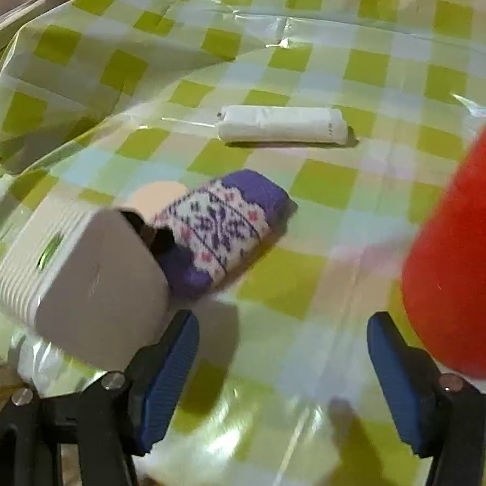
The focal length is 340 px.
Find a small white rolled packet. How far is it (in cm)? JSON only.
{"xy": [283, 124], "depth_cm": 33.4}
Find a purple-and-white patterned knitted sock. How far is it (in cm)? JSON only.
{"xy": [219, 232], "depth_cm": 25.4}
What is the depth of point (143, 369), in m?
0.08
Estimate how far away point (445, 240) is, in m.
0.17
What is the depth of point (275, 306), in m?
0.24
